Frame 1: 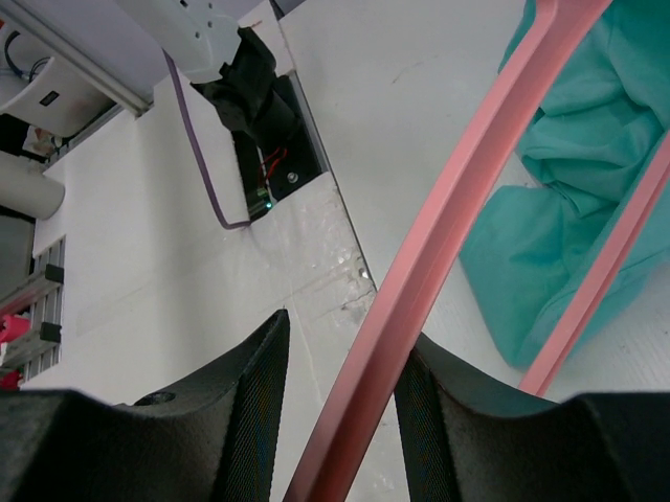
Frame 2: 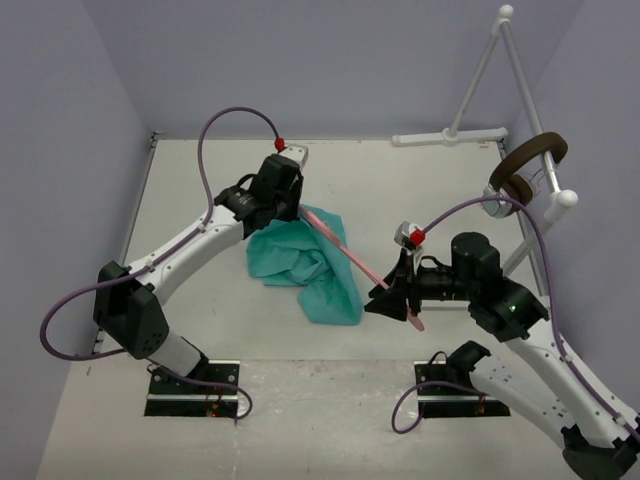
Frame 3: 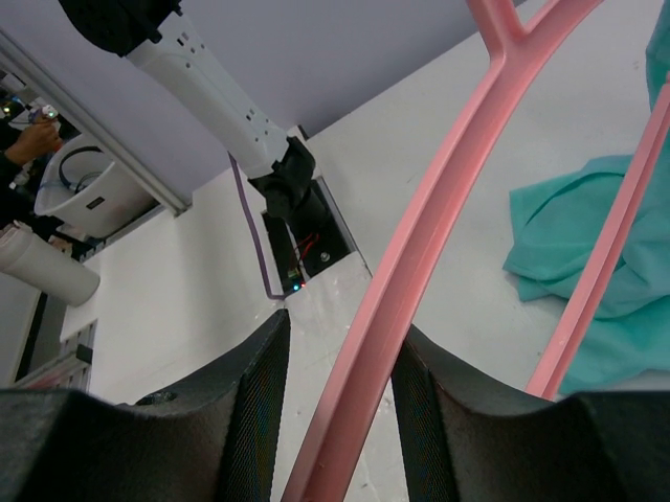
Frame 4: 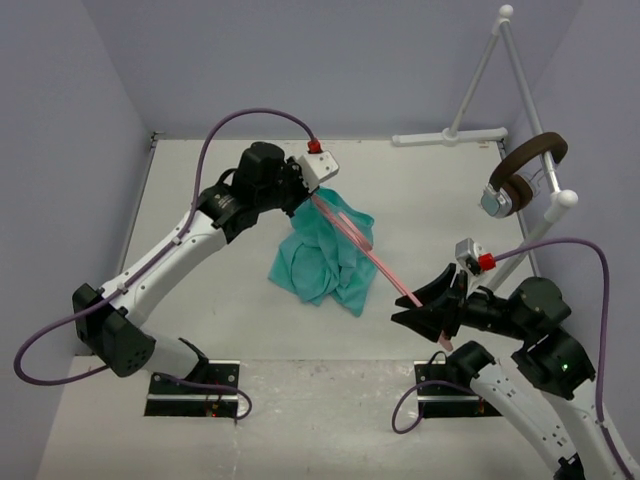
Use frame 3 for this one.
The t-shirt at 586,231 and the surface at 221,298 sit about 52 cm from each other.
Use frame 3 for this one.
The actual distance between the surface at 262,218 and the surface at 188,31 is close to 35 cm.
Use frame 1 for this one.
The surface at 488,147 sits 11 cm from the camera.
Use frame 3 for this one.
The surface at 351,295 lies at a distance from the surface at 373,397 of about 44 cm.
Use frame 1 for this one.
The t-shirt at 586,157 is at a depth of 30 cm.
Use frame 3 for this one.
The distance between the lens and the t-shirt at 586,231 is 42 cm.
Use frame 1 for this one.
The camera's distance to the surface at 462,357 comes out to 37 cm.
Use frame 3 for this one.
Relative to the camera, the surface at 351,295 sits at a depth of 55 cm.
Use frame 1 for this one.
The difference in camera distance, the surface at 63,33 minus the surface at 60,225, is -13 cm.
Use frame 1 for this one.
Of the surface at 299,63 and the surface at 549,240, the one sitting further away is the surface at 299,63.
